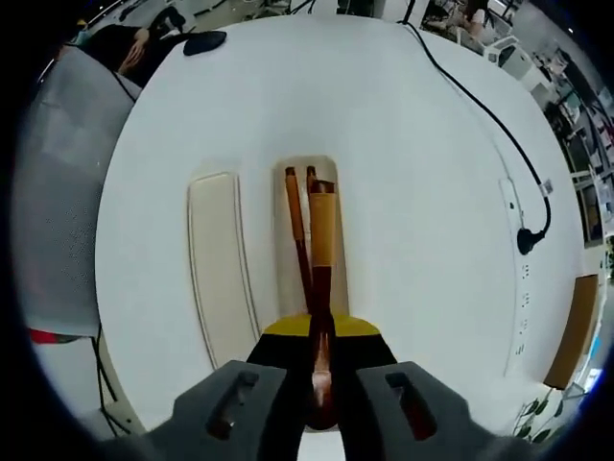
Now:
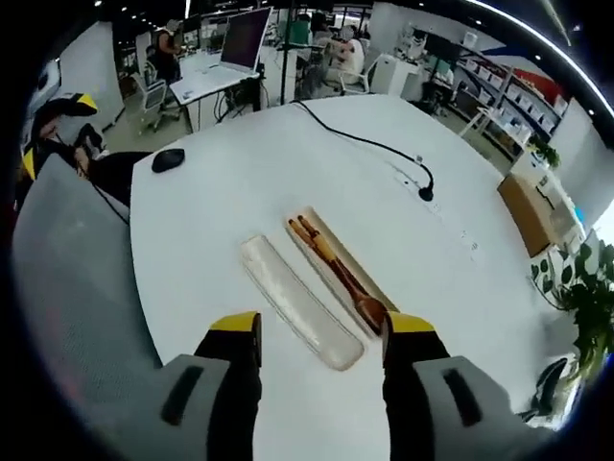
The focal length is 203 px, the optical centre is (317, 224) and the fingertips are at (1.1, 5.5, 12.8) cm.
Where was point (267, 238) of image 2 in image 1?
[239, 180]
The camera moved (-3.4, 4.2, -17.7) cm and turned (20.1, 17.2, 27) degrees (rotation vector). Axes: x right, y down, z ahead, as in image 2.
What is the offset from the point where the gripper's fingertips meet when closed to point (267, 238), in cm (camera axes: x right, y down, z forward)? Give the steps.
Same point in image 1: (239, 180)
Lens distortion: small
With the camera's turn undone = (239, 180) rotated by (-20.1, -17.2, -27) degrees = (160, 314)
Parallax in x = 160 − 267 = -107 px
Pixels from centre = 160 − 317 = -157 px
Depth = (focal length × move right − pixels from centre × move ahead) / parallax = (203 × (-3.4) − (-157) × (-17.7)) / (-107) = (-690.2 − 2778.9) / (-107) = -3469.1 / (-107) = 32.4 cm
Right of the camera ≈ -8.2 cm
Down from the camera ≈ 2.3 cm
Offset = (right, down, depth) − fingertips = (-8.2, 2.3, 32.4) − (1.1, 5.5, 12.8) = (-9.3, -3.2, 19.6) cm
Between the fingers? no
